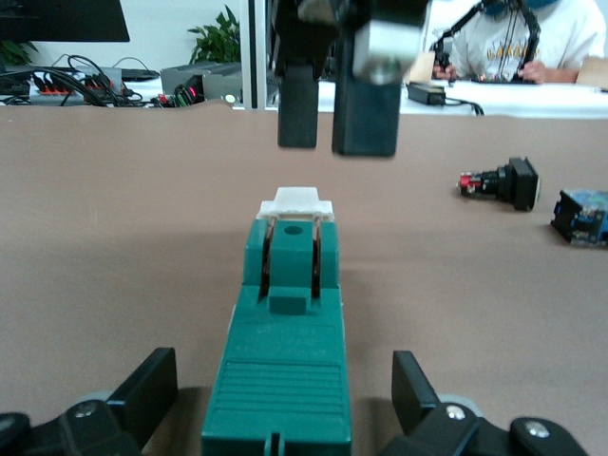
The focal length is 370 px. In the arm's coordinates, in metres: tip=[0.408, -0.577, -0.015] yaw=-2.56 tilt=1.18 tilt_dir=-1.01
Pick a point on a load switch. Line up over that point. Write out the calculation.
Load switch: pixel (288, 351)
Where the gripper would land: (283, 371)
Error right in the picture ≈ 0.003 m
Error up in the picture ≈ -0.022 m (measured parallel to the ground, though from here the point appears above the landing spot)
Picture right, in the arm's axes = (cos(yaw), sin(yaw)) = (cos(-2.56), sin(-2.56)) = (-0.836, -0.549)
Picture up, in the arm's axes = (-sin(yaw), cos(yaw)) = (0.549, -0.836)
Move = error right × picture right + error up × picture up = 0.003 × (-0.836, -0.549) + (-0.022) × (0.549, -0.836) = (-0.015, 0.017) m
Target = tip + move = (0.408, -0.577) + (-0.015, 0.017) = (0.393, -0.560) m
Distance to move = √((-0.015)² + 0.017²) = 0.023 m
Lined up before the move (within 0.02 m)? 0.023 ≥ 0.02, so no
